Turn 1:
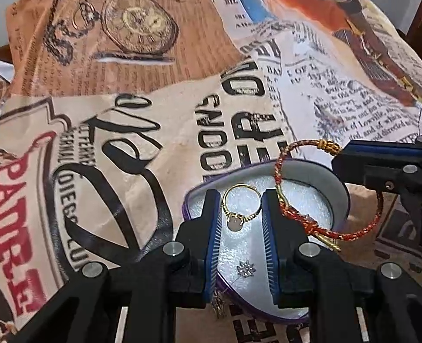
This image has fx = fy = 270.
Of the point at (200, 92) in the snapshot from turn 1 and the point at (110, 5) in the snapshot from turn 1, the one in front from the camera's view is the point at (200, 92) in the snapshot from turn 1.
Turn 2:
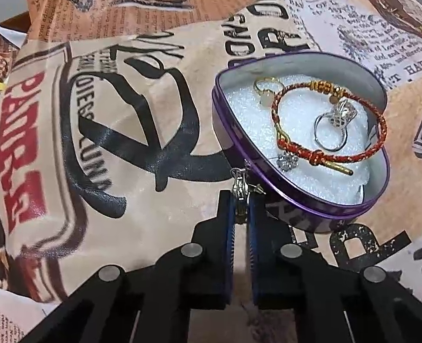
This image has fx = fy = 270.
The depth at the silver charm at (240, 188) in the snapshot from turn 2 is 124 mm.
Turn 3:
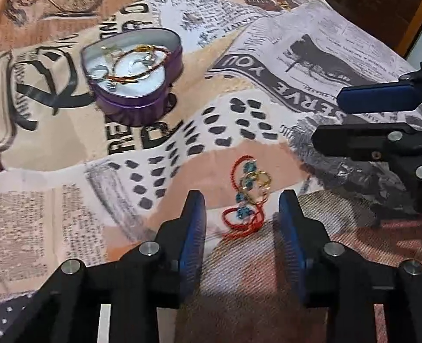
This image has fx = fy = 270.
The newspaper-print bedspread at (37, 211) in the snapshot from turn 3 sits 163 mm from the camera.
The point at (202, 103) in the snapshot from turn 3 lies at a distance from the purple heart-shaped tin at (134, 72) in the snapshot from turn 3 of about 71 mm.
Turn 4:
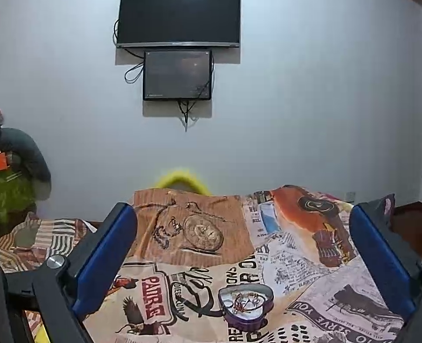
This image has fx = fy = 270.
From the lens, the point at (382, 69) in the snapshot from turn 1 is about 335 mm away.
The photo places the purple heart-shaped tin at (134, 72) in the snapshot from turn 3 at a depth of 218 mm.
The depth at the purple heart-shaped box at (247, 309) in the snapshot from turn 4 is 423 mm.
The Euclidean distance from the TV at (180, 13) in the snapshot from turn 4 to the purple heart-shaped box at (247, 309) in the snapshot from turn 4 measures 1494 mm.
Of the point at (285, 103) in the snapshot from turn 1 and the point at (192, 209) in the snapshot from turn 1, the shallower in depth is the point at (192, 209) in the snapshot from turn 1.
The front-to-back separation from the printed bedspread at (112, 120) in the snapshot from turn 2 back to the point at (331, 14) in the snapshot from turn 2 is 81 mm.
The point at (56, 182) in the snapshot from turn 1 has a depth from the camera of 166 mm.
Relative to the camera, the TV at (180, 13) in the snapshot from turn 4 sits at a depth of 1346 mm.
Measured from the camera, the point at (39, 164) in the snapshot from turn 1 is 173 mm away.
